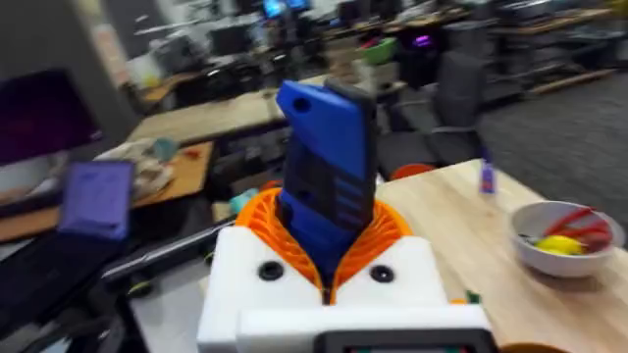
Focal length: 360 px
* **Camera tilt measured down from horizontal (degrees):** 25°
